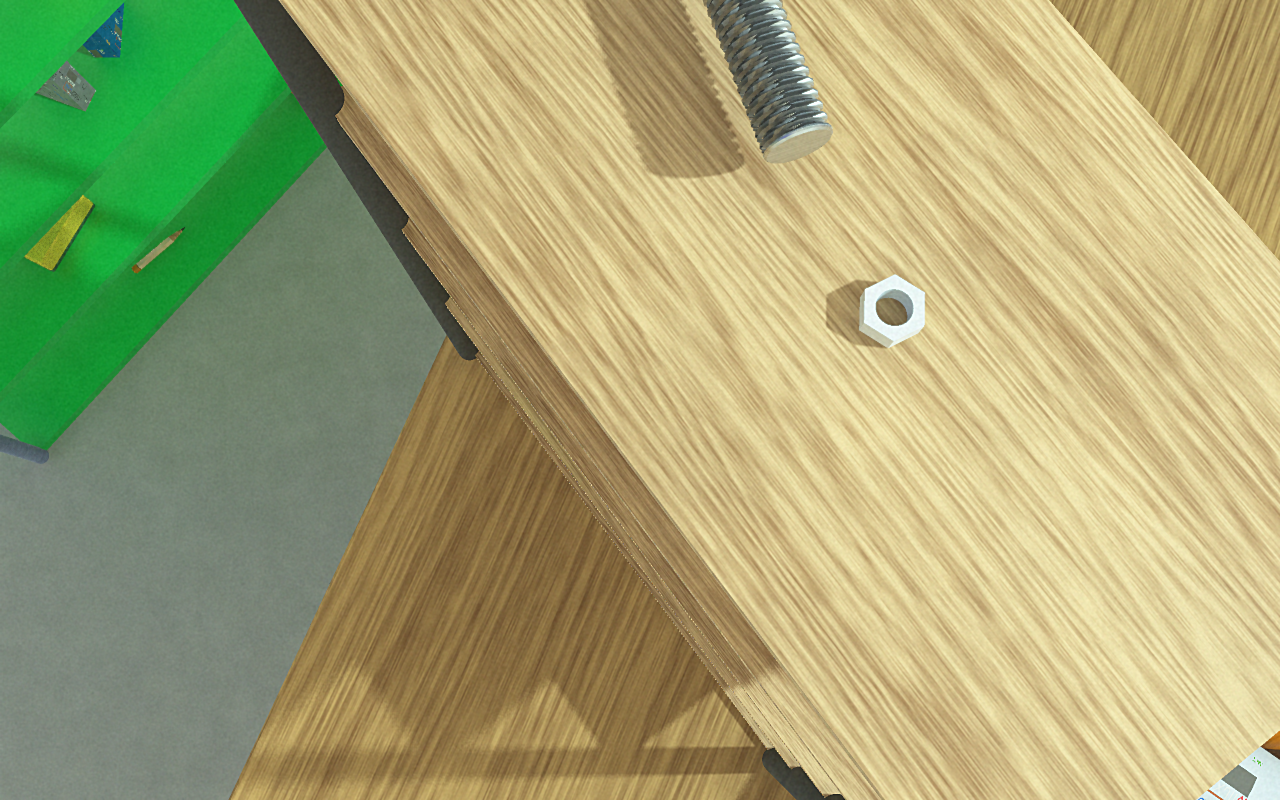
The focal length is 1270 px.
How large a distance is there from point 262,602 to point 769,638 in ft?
4.904

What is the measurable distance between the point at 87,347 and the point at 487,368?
41.76 inches

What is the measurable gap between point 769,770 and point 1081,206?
22.27 inches

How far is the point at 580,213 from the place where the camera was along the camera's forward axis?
1.162ft

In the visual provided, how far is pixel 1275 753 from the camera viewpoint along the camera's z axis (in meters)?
0.878

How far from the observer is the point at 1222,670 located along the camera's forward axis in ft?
1.080

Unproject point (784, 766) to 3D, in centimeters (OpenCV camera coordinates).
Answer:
(8.7, 22.0, 76.2)

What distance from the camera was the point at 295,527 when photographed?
1727 mm

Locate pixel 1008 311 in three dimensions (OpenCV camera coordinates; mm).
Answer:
(101, -24, 348)

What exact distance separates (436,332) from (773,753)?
1.061 metres

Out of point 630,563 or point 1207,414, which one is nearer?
point 1207,414

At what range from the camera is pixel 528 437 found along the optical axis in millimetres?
927

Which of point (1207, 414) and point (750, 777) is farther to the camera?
point (750, 777)

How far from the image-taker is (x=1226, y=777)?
2.567ft

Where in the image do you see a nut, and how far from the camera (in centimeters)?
[898, 293], 34.3 centimeters

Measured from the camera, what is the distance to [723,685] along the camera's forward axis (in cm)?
88.2

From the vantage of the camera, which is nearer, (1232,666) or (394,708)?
(1232,666)

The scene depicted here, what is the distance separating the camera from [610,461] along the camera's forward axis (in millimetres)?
484
